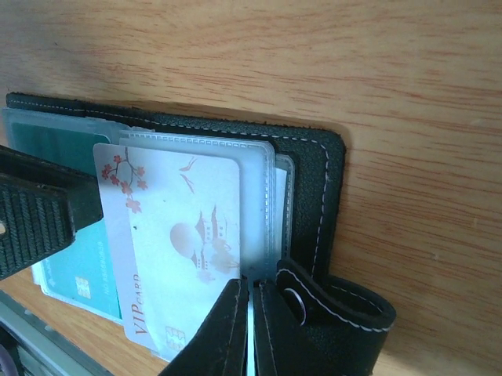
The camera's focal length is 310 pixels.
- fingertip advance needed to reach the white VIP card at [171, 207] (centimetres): 1.2
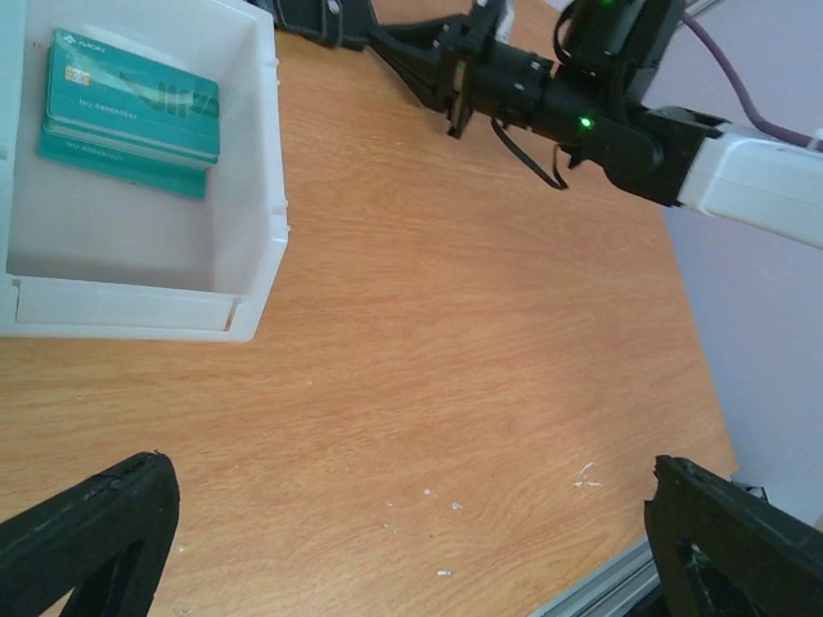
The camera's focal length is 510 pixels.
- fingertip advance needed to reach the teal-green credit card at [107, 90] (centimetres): 22.2
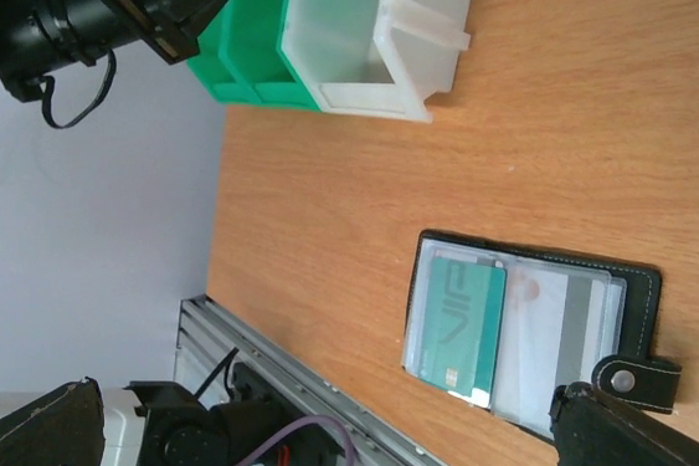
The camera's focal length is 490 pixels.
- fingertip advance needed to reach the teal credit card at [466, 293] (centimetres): 18.9
